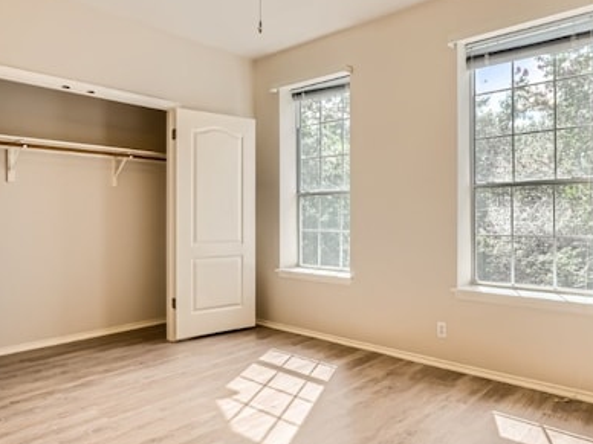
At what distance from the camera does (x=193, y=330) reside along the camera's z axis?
445 cm

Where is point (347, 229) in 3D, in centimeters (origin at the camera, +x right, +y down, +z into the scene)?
(49, 7, 436)

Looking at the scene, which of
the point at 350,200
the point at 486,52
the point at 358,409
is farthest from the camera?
the point at 350,200

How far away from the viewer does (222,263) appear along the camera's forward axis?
4632 millimetres

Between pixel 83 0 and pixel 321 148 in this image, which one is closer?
pixel 83 0

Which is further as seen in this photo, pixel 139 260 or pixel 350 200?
pixel 139 260

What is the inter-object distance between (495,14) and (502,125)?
0.78 meters

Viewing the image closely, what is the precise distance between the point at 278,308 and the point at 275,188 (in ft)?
4.10

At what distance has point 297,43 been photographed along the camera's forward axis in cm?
458

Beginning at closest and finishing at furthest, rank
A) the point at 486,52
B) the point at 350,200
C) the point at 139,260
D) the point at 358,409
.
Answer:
the point at 358,409, the point at 486,52, the point at 350,200, the point at 139,260

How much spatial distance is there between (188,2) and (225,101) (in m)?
1.26

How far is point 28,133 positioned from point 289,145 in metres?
2.33

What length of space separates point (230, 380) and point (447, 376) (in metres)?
1.53

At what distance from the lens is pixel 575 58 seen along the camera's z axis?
2887mm

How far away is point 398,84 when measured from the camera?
12.3 ft

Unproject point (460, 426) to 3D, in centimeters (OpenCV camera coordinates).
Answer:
(90, 112, 252)

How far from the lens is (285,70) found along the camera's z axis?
188 inches

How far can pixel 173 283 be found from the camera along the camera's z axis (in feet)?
14.4

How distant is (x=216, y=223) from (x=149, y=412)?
80.8 inches

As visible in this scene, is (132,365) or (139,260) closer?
(132,365)

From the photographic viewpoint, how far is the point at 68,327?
4448 millimetres

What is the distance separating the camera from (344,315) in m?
4.22

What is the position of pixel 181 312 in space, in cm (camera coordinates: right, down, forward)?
(-103, 81, 439)
